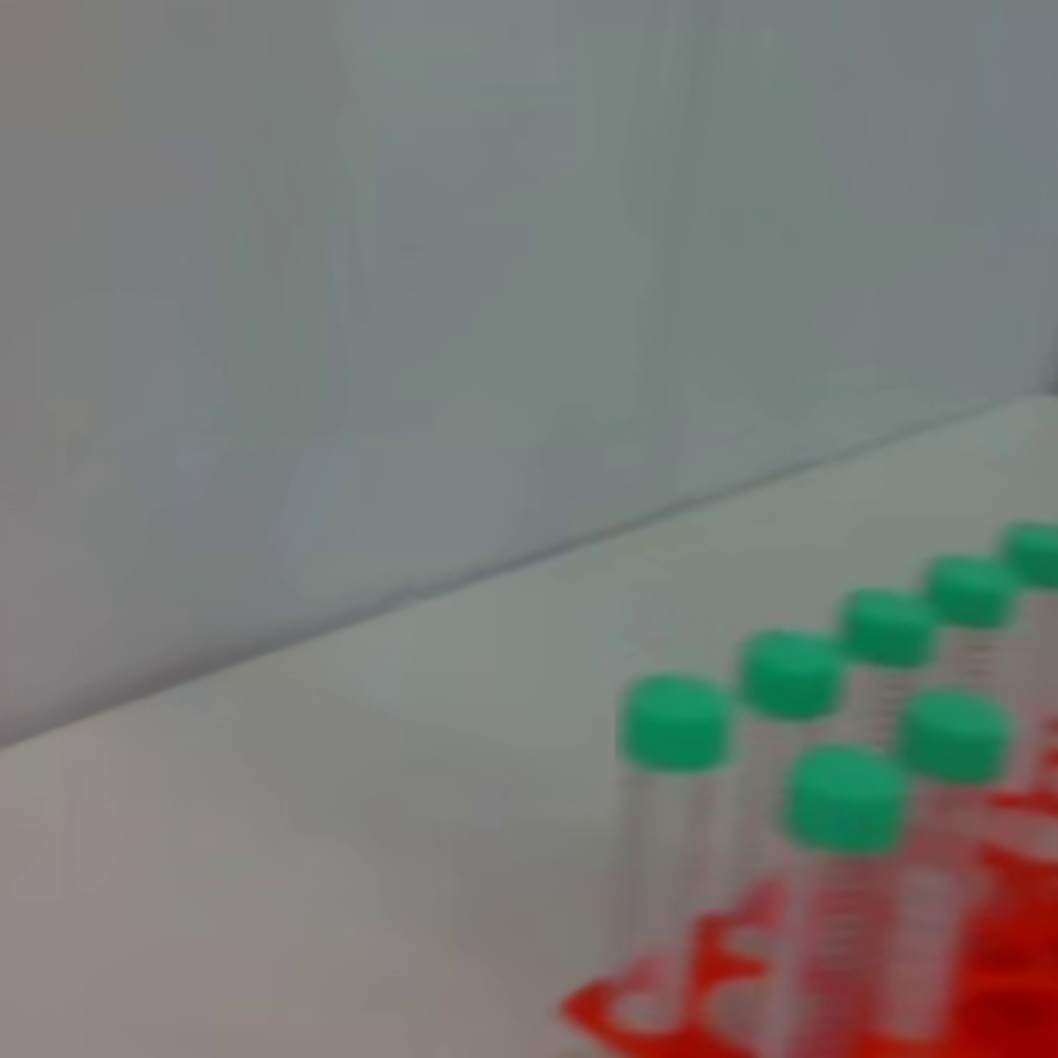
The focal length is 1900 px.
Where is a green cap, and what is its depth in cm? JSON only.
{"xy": [847, 791], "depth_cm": 33.1}
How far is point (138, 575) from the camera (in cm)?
56.8
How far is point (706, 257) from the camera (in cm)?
74.8
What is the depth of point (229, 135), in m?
0.547
